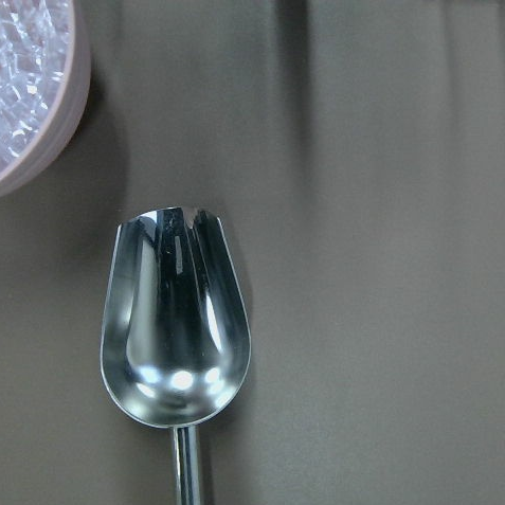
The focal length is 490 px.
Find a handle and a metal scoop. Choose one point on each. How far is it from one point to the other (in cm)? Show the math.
Handle: at (185, 436), depth ≈ 31.8 cm
Metal scoop: at (176, 336), depth ≈ 33.5 cm
Gap across the image ≈ 6.3 cm
Depth gap = 33.5 - 31.8 = 1.7 cm
Distance = sqrt(gap across the image^2 + depth gap^2) = sqrt(6.3^2 + 1.7^2) = 6.5 cm
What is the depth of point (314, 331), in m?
0.365
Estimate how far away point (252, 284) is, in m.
0.364
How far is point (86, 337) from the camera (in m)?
0.359
